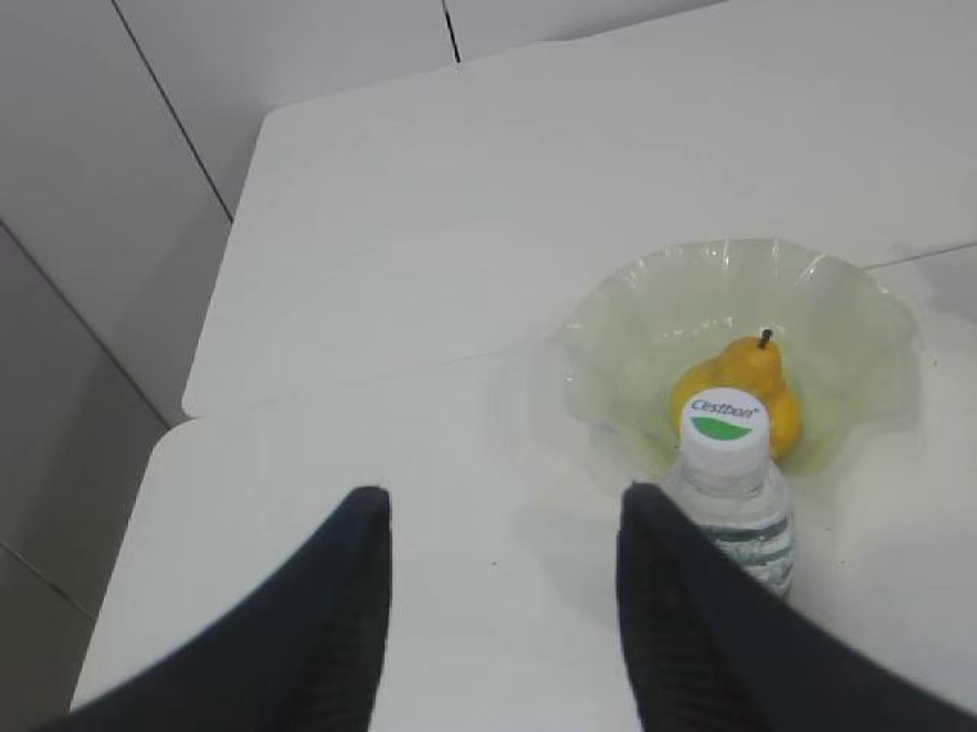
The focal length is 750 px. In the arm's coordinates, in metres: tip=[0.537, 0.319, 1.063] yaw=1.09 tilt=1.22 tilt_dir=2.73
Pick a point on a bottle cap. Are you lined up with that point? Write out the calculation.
Bottle cap: pixel (724, 420)
Going straight down, the gripper lands: below the picture
Error right in the picture ≈ 0.066 m
Error up in the picture ≈ 0.125 m
Picture right, in the arm's axes = (cos(yaw), sin(yaw)) = (cos(1.09), sin(1.09)) = (0.462, 0.887)
Picture up, in the arm's axes = (-sin(yaw), cos(yaw)) = (-0.887, 0.462)
Move = error right × picture right + error up × picture up = 0.066 × (0.462, 0.887) + 0.125 × (-0.887, 0.462) = (-0.080, 0.116) m
New position = tip + move = (0.537, 0.319) + (-0.080, 0.116) = (0.457, 0.435) m
Length of the move = √((-0.080)² + 0.116²) = 0.141 m
Lined up (within 0.02 m)? 0.141 ≥ 0.02, so no
